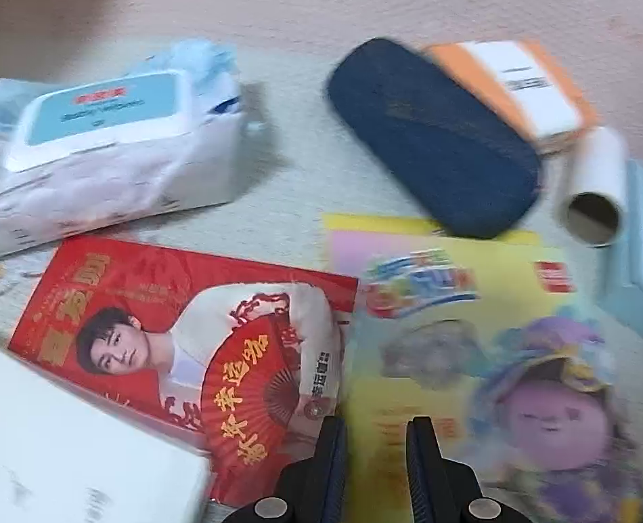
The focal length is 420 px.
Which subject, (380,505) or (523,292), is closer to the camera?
(380,505)

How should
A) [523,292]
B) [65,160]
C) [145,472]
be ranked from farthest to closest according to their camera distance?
[523,292] > [65,160] > [145,472]

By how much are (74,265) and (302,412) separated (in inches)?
4.78

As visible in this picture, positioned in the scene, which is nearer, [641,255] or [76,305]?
[76,305]

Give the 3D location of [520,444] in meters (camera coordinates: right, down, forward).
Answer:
(0.079, 0.072, 0.141)

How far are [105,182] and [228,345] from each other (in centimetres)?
8.4

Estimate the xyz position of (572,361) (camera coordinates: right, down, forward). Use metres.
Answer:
(0.117, 0.044, 0.165)

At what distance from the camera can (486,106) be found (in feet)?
0.668

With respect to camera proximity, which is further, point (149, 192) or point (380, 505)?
point (149, 192)

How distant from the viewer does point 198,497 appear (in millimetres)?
110

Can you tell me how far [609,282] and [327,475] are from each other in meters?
0.204

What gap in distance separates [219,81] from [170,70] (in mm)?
37

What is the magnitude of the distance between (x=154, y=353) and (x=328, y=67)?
0.782 feet

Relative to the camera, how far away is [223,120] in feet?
0.547

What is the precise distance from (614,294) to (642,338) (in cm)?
3.4

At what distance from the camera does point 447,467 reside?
0.286ft

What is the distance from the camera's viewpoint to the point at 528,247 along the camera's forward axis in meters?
0.202

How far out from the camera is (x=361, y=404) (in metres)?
0.142

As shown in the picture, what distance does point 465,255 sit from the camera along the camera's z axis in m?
0.191

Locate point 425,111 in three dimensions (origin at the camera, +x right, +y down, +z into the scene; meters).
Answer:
(0.052, -0.080, 0.205)

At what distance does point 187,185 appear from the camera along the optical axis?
0.171m

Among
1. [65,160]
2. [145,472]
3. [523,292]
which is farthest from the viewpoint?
[523,292]

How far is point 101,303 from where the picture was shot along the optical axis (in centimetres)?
15.7
